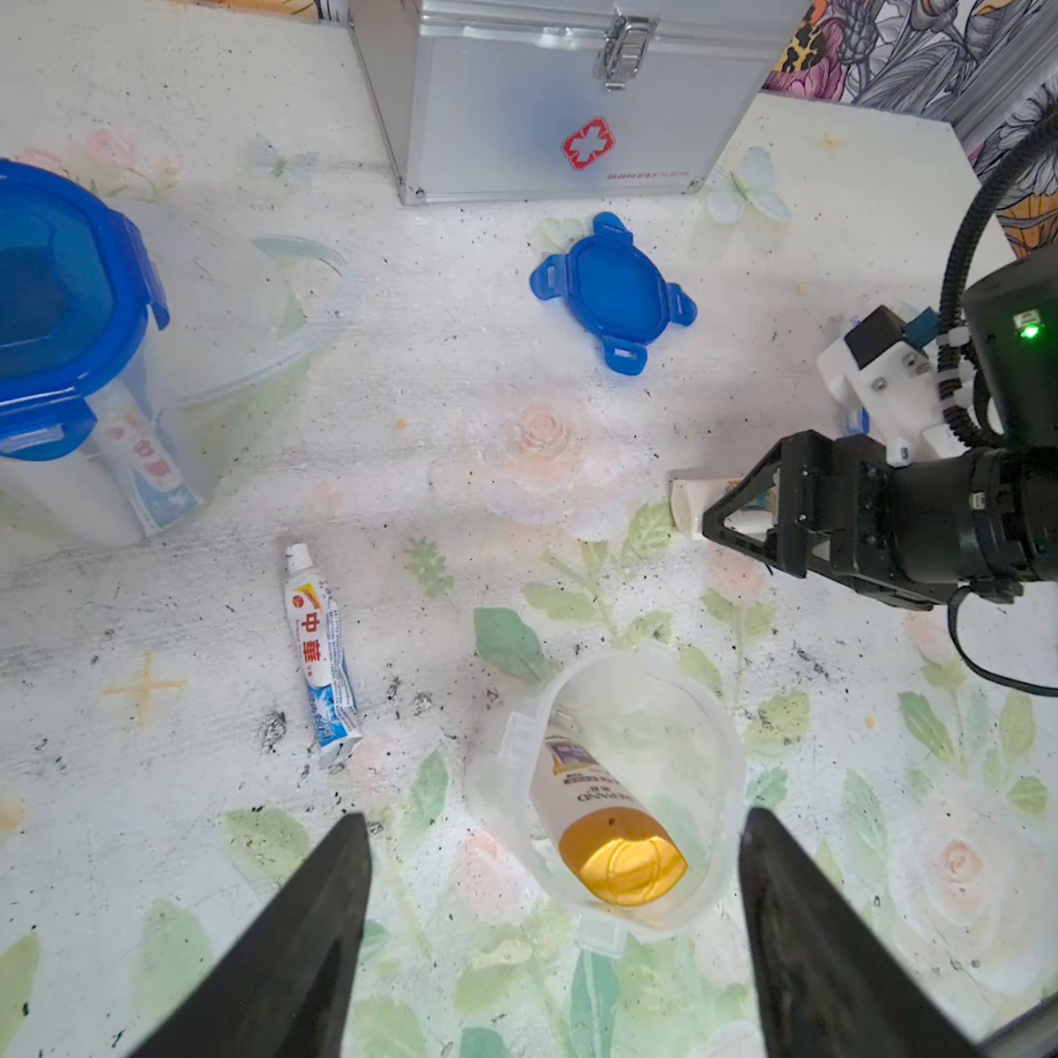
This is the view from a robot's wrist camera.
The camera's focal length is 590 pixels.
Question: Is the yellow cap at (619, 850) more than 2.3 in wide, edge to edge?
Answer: no

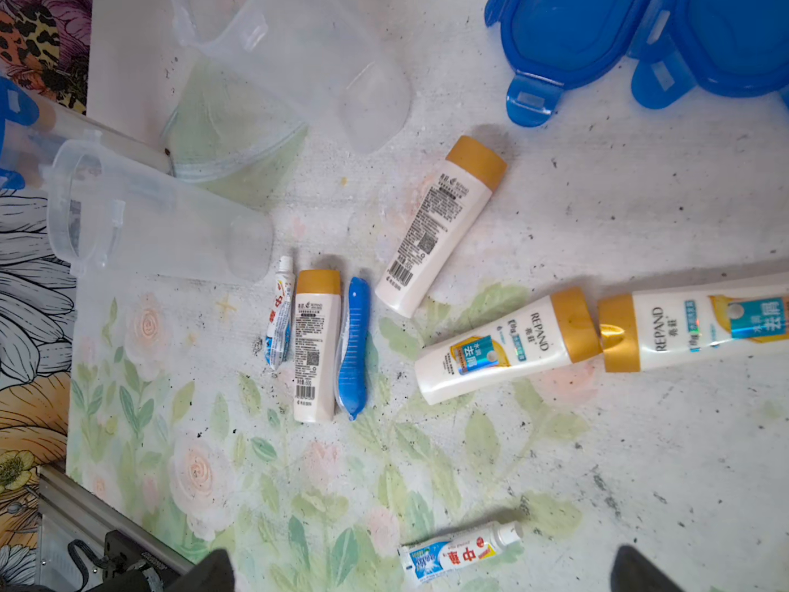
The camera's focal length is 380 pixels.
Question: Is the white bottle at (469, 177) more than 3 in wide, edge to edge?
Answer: no

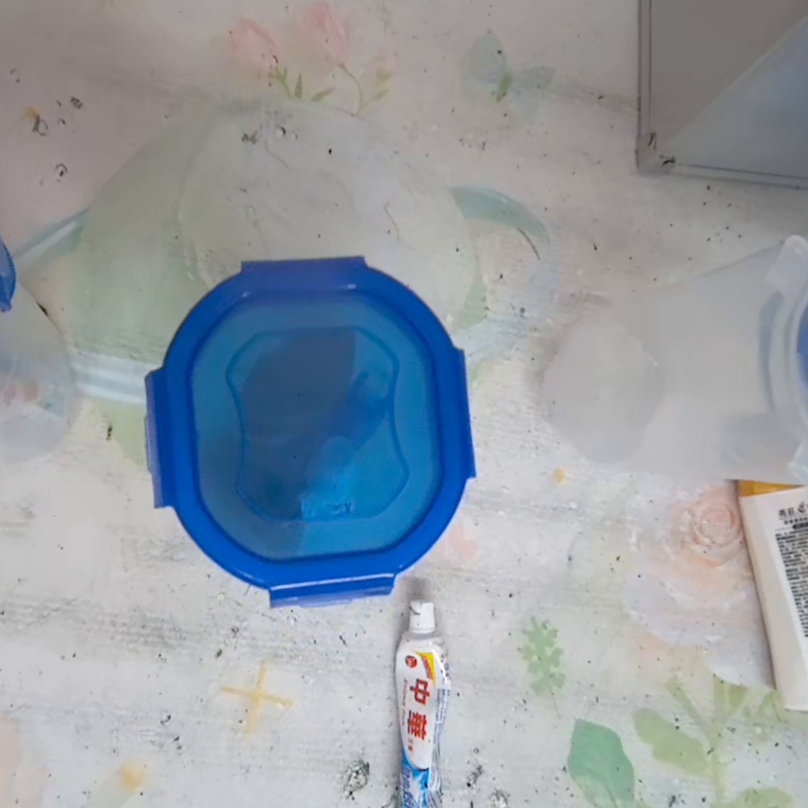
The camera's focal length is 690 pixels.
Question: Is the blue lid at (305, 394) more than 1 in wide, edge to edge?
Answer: yes

